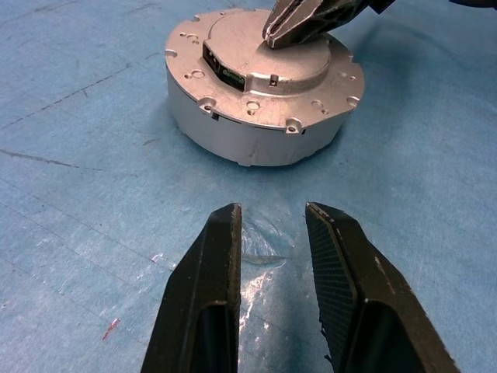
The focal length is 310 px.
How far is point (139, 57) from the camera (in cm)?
19.4
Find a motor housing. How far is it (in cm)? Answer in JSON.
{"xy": [234, 132], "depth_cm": 12.7}
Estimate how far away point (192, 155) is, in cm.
15.3
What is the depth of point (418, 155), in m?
0.17
